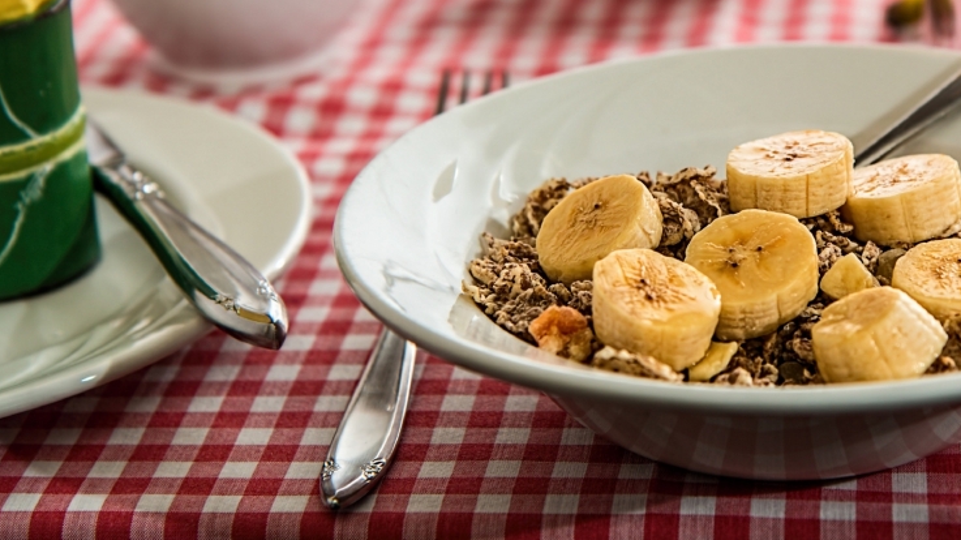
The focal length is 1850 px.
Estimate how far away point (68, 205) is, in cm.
54.0
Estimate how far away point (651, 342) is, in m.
0.420
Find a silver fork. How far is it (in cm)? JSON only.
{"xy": [382, 377], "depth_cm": 48.5}
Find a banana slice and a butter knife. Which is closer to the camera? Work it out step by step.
Banana slice: at (756, 270), depth ~ 44.3 cm
Butter knife: at (189, 251), depth ~ 51.4 cm
Comparison: 44.3 < 51.4
Closer: banana slice
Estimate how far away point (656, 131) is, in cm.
55.0
